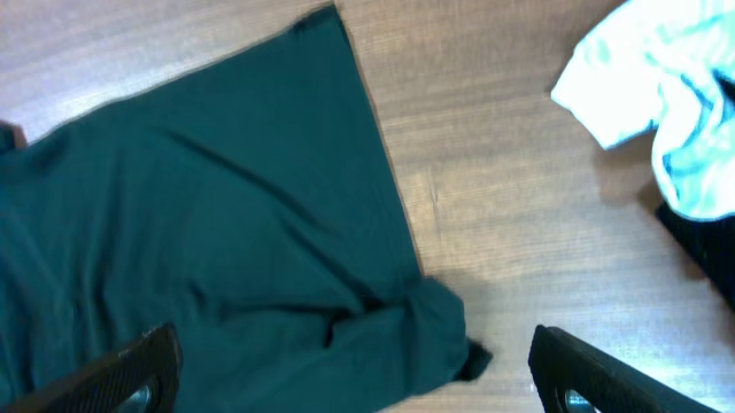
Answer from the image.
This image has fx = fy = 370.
Operator: A crop window starts centred on the image; to bring it closer to the fabric at <202, 212>, should it slide right or left?
Robot: left
Operator: Would cropping away the right half of the photo leave the part of the fabric at <202, 212> in it?
Robot: yes
